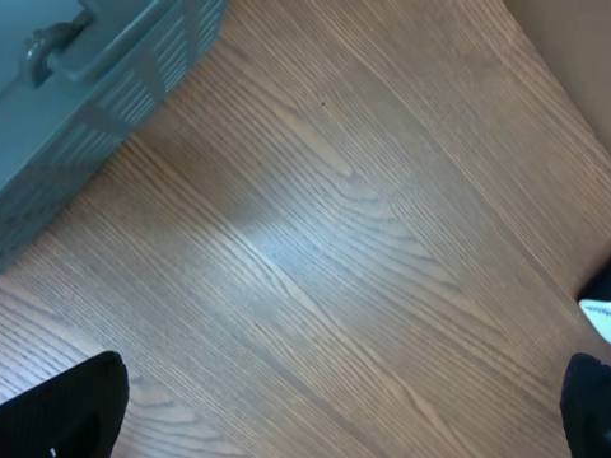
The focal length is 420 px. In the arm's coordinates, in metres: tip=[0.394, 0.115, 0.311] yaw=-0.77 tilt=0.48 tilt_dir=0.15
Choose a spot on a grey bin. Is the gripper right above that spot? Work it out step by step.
Grey bin: at (41, 99)
Where the gripper would land: (240, 237)
Offset right in the picture: about -0.090 m
Offset up in the picture: about 0.078 m
Picture right, in the arm's axes = (cos(yaw), sin(yaw)) = (cos(-0.77), sin(-0.77)) = (0.718, -0.696)
Picture up, in the arm's axes = (-sin(yaw), cos(yaw)) = (0.696, 0.718)
Move = offset right * picture right + offset up * picture up = -0.090 * (0.718, -0.696) + 0.078 * (0.696, 0.718) = (-0.010, 0.119) m
Goal = tip + move = (0.394, 0.115) + (-0.010, 0.119) = (0.384, 0.234) m
Distance to move = sqrt((-0.010)^2 + 0.119^2) = 0.119 m
Lined up (within 0.02 m)? 0.119 >= 0.02, so no
